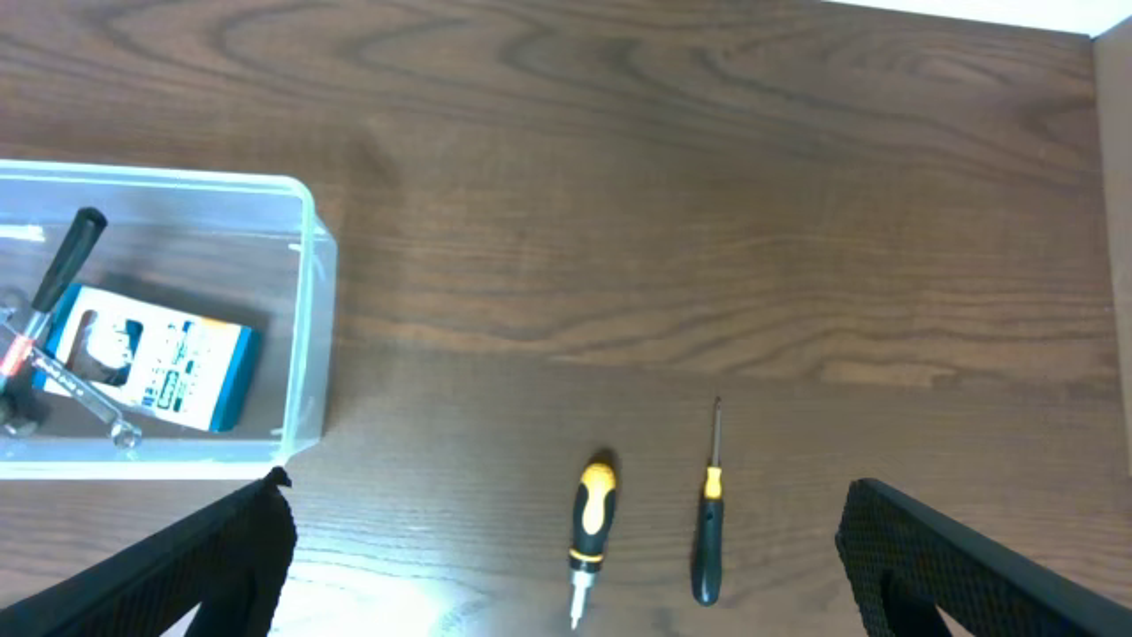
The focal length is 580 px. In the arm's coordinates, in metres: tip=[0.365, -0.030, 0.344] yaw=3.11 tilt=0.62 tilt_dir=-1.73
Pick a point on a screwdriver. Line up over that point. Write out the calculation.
Screwdriver: at (595, 501)
Spot straight below the gripper: (520, 447)
Error right in the image ≈ 0.054 m
Error up in the image ≈ -0.037 m
Image right, in the arm's axes = (cos(yaw), sin(yaw)) = (cos(3.11), sin(3.11)) = (-1.000, 0.032)
Image up, in the arm's axes = (-sin(yaw), cos(yaw)) = (-0.032, -1.000)
Move = error right × image right + error up × image up = 0.054 × (-1.000, 0.032) + (-0.037) × (-0.032, -1.000) = (-0.053, 0.039) m
New position = tip + move = (0.365, -0.030) + (-0.053, 0.039) = (0.312, 0.009) m
Length of the move = √((-0.053)² + 0.039²) = 0.066 m
Already lined up (within 0.02 m)? 0.066 ≥ 0.02, so no
